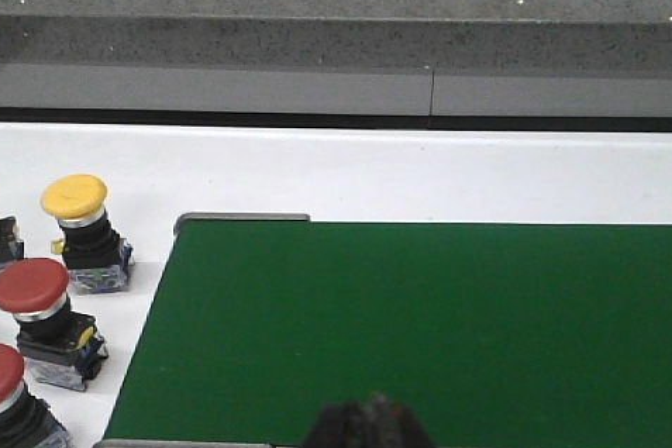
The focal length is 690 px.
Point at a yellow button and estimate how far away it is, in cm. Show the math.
Pixel: (73, 197)
Endpoints: (42, 197), (104, 197)
Size in pixels = 104 - 42 = 62 px
Actual size ≈ 3.6 cm
Distance from the camera = focal length · actual size / size in pixels = 690 · 3.6 / 62 = 40.1 cm
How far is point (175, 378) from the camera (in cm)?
32.5
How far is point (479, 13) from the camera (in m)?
0.523
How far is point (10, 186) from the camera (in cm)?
54.3
